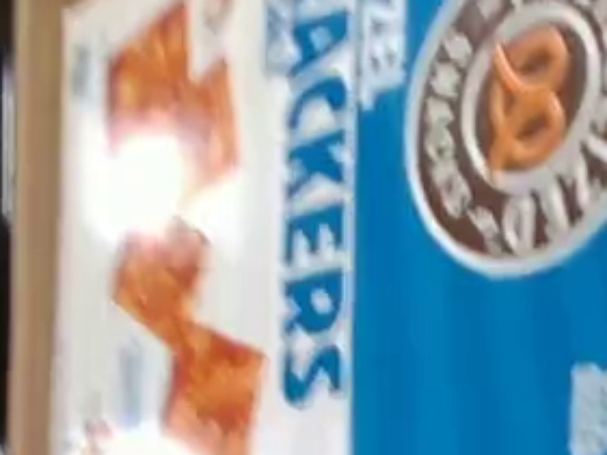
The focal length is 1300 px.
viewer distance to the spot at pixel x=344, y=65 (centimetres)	24.9
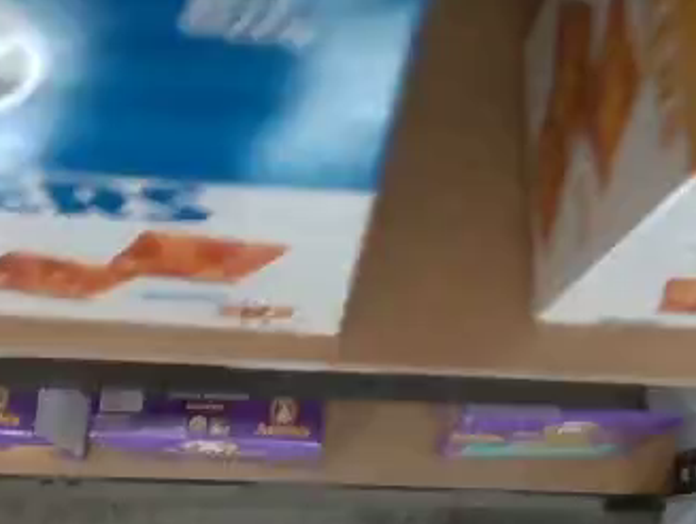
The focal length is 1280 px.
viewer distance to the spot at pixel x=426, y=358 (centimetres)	32.0
